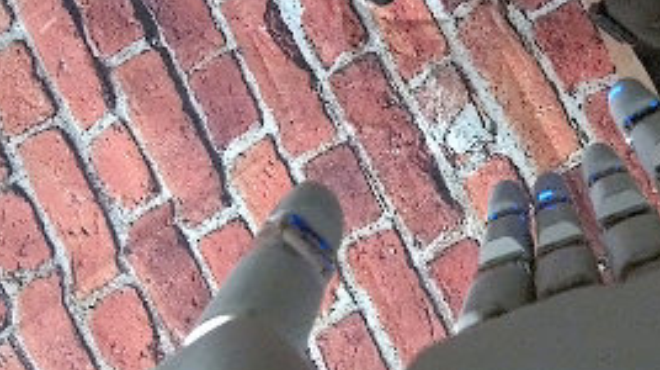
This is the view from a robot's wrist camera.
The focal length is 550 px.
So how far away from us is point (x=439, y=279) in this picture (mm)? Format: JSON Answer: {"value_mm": 554}
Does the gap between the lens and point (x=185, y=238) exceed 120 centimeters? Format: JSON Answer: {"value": false}
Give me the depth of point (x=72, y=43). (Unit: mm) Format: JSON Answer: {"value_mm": 700}
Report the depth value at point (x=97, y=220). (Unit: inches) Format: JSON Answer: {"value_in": 27.1}
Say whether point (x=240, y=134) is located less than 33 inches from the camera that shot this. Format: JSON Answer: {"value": true}
